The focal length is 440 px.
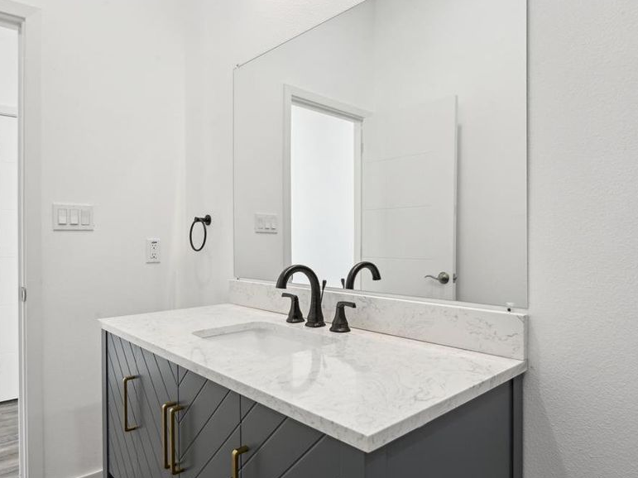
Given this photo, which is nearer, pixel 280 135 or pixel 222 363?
pixel 222 363

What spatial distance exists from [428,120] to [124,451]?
1424 millimetres

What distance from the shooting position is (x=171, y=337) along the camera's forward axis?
1.26 m

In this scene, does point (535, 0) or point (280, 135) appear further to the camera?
point (280, 135)

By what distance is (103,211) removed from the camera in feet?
6.26

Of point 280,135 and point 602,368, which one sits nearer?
point 602,368

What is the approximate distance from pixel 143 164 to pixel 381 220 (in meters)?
1.26

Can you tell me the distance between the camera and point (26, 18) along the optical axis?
67.6 inches

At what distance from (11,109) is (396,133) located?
289 centimetres

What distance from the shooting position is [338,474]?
2.29 feet

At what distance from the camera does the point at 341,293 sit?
1453 millimetres

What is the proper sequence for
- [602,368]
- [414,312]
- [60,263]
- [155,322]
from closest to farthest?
[602,368] < [414,312] < [155,322] < [60,263]

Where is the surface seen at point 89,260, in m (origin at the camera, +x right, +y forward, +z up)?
(-0.99, 1.87, -0.10)

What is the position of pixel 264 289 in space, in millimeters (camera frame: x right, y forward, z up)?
(-217, 1733, -198)

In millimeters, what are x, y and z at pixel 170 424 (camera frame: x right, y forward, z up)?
(-386, 1128, -483)

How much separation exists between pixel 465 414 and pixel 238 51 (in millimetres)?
1678

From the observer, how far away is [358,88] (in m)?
1.41

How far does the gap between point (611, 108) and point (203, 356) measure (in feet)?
3.40

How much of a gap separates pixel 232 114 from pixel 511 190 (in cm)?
128

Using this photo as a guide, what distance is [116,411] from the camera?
1489 mm

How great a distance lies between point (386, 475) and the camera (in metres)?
0.69

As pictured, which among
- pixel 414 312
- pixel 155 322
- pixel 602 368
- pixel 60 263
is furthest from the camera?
pixel 60 263

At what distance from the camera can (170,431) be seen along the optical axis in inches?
44.6
